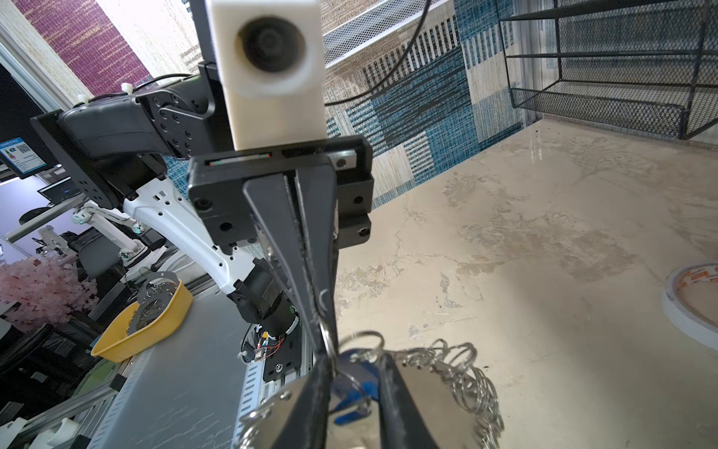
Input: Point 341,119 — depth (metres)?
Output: 0.659 m
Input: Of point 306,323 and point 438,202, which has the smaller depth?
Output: point 306,323
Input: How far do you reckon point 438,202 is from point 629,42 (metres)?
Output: 0.423 m
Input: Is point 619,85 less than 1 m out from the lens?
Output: yes
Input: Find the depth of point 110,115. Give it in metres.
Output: 0.253 m
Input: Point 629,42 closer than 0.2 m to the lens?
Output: no
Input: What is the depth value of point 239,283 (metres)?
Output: 0.414 m
